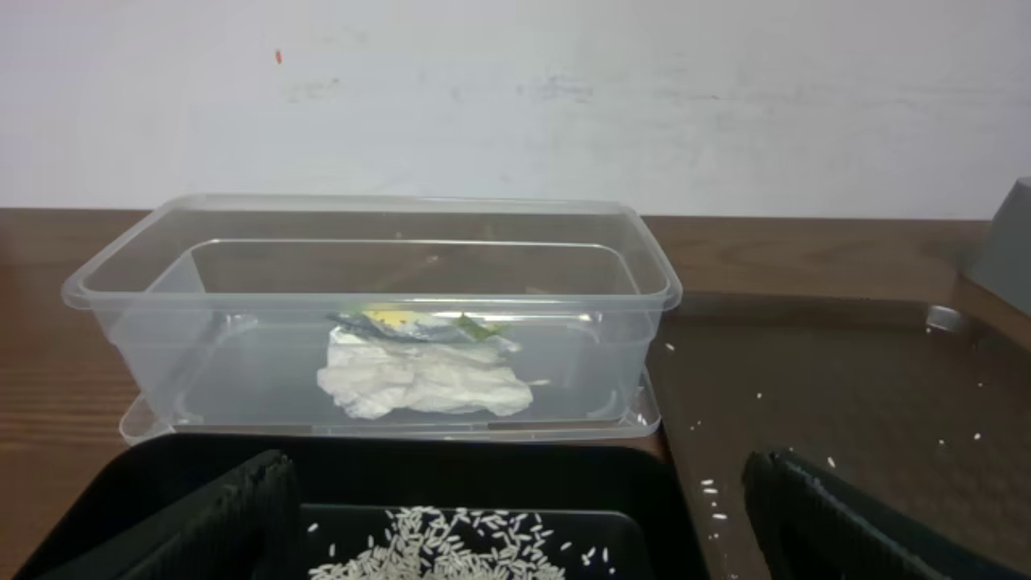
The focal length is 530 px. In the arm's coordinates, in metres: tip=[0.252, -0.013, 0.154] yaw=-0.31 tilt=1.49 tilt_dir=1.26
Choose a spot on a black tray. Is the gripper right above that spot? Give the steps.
Black tray: pixel (600, 490)
Going straight down, the gripper lands: below the picture
Error right in the picture ≈ 0.053 m
Error up in the picture ≈ 0.118 m
Picture right, in the arm's axes = (cos(yaw), sin(yaw)) = (cos(-0.31), sin(-0.31)) = (0.952, -0.305)
Picture up, in the arm's axes = (-sin(yaw), cos(yaw)) = (0.305, 0.952)
Move = error right × picture right + error up × picture up = 0.053 × (0.952, -0.305) + 0.118 × (0.305, 0.952) = (0.086, 0.096) m
Target = tip + move = (0.252, -0.013) + (0.086, 0.096) = (0.338, 0.083) m
Distance to move = √(0.086² + 0.096²) = 0.129 m
Lined up (within 0.02 m)? 0.129 ≥ 0.02, so no
